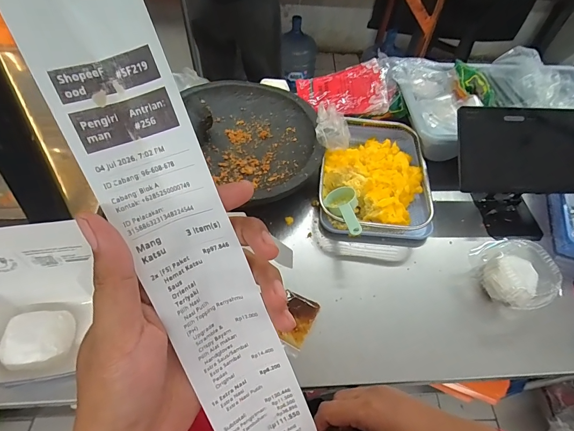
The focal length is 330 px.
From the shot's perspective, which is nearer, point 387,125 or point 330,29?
point 387,125

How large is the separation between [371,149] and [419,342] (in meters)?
0.38

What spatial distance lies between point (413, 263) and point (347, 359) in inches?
8.32

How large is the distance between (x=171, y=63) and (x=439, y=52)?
1.59 m

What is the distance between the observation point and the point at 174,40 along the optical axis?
5.082ft

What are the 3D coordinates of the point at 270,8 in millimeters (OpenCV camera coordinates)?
(-61, -791, 1259)

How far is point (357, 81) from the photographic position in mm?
777

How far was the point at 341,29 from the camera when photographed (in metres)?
2.05

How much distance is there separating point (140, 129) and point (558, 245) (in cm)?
75.9

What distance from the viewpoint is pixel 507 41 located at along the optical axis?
6.634 feet

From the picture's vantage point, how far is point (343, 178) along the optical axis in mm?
658

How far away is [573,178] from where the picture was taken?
0.61 meters

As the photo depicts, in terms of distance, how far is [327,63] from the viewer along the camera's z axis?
86.75 inches

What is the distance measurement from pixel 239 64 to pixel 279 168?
0.94 meters

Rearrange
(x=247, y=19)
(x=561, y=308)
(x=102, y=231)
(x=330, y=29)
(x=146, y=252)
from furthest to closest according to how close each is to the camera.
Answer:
(x=330, y=29) > (x=247, y=19) > (x=561, y=308) > (x=146, y=252) > (x=102, y=231)

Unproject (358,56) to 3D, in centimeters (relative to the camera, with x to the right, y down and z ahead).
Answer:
(48.2, -106.8, 220.5)

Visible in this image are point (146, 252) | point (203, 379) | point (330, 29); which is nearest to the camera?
point (146, 252)

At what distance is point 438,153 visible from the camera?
0.72 metres

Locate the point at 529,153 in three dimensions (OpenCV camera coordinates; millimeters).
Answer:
(478, -121, 636)

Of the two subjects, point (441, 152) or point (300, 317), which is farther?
point (441, 152)

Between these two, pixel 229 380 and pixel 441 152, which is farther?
pixel 441 152

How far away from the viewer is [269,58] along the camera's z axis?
1401 millimetres
